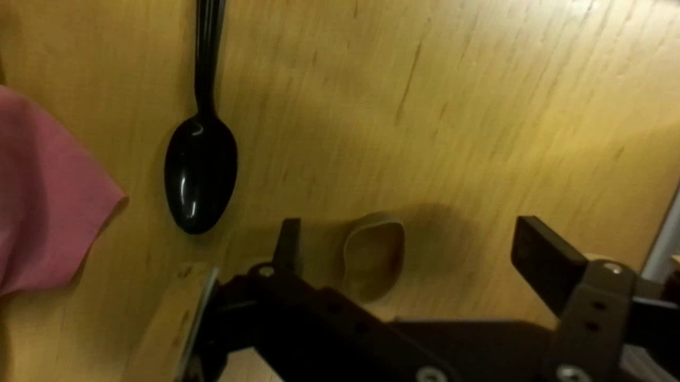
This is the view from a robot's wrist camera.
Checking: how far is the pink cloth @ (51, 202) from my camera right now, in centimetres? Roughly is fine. around 21 centimetres
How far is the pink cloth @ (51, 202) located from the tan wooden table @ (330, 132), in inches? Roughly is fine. around 6 inches
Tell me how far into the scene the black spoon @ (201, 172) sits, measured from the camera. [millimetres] around 188 millimetres
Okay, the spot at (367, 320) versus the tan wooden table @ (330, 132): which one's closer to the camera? the spot at (367, 320)
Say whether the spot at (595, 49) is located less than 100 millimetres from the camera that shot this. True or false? false
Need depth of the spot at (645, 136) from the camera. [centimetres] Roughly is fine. around 18 centimetres
